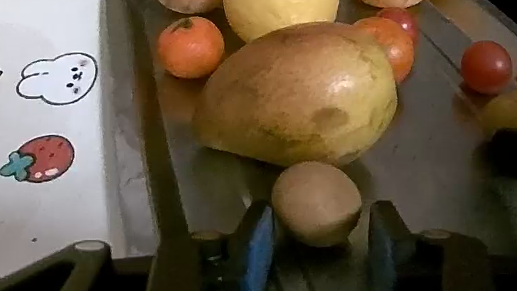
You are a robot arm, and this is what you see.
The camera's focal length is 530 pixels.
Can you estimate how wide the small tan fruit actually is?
1 inch.
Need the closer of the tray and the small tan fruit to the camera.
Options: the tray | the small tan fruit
the small tan fruit
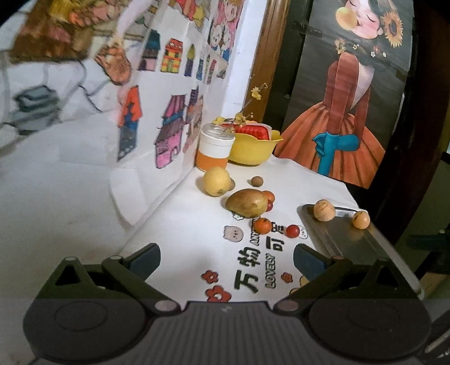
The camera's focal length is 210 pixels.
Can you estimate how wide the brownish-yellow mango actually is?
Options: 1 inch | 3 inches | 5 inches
3 inches
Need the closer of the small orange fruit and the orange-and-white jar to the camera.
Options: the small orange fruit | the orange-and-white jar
the small orange fruit
